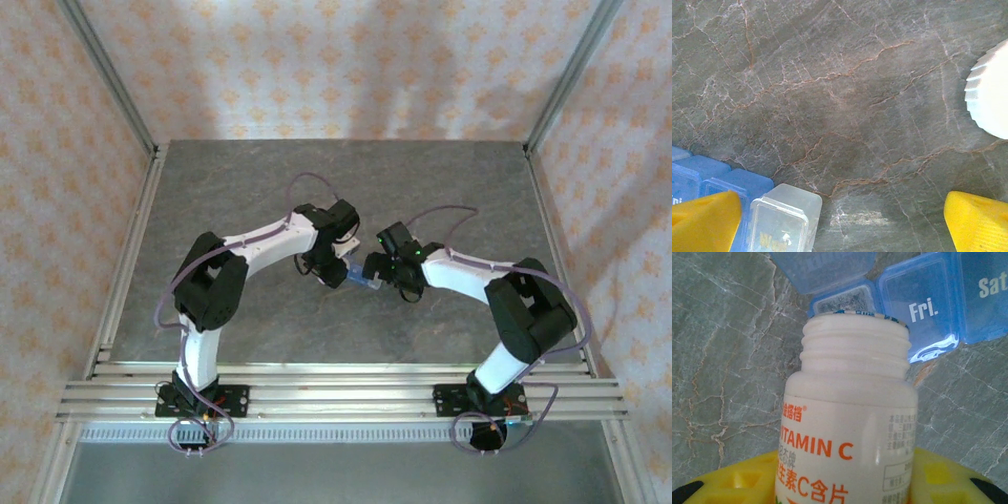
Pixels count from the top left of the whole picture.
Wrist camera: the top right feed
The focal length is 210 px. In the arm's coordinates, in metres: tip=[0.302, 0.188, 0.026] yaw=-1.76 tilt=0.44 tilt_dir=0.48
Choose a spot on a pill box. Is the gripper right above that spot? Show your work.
Pill box: at (729, 181)
Going straight down, the gripper lands at: (849, 191)
Gap right in the image ~ -0.055 m
Gap up in the image ~ 0.007 m
Image right, in the arm's axes = (cos(yaw), sin(yaw)) = (cos(-1.76), sin(-1.76)) = (-0.188, -0.982)
Image up, in the arm's axes = (-sin(yaw), cos(yaw)) = (0.982, -0.188)
Move = gap right * image right + gap up * image up = -0.055 * (-0.188, -0.982) + 0.007 * (0.982, -0.188) = (0.017, 0.053) m
New position = tip + move = (0.302, 0.188) + (0.017, 0.053) = (0.319, 0.241) m
Distance to move = sqrt(0.017**2 + 0.053**2) = 0.056 m
Lined up (within 0.02 m)? 0.056 >= 0.02, so no
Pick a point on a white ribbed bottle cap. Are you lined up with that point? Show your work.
White ribbed bottle cap: at (992, 94)
Going straight down, the gripper lands at: (849, 191)
Gap right in the image ~ 0.054 m
Gap up in the image ~ 0.048 m
Image right, in the arm's axes = (cos(yaw), sin(yaw)) = (cos(-1.76), sin(-1.76)) = (-0.188, -0.982)
Image up, in the arm's axes = (-sin(yaw), cos(yaw)) = (0.982, -0.188)
Move = gap right * image right + gap up * image up = 0.054 * (-0.188, -0.982) + 0.048 * (0.982, -0.188) = (0.037, -0.062) m
New position = tip + move = (0.302, 0.188) + (0.037, -0.062) = (0.339, 0.126) m
Distance to move = sqrt(0.037**2 + (-0.062)**2) = 0.072 m
Lined up (within 0.02 m)? 0.072 >= 0.02, so no
